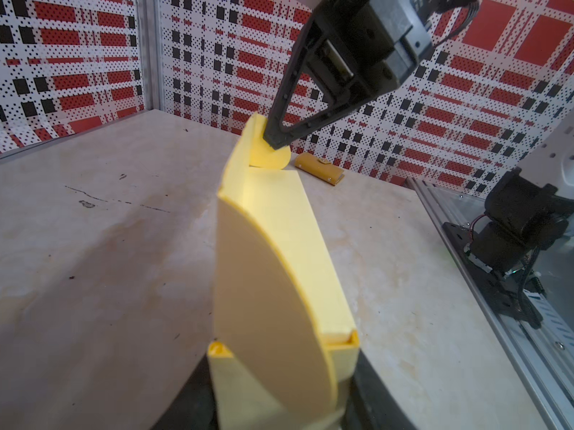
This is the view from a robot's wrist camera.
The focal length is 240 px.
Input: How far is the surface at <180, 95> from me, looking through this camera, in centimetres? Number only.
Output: 65.5
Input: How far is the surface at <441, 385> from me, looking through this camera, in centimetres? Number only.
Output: 24.8
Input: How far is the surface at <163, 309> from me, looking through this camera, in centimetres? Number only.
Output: 23.5
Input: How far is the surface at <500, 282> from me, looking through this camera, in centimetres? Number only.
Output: 38.0
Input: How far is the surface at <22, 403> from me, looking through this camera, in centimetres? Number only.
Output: 16.2
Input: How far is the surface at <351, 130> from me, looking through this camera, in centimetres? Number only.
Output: 64.6
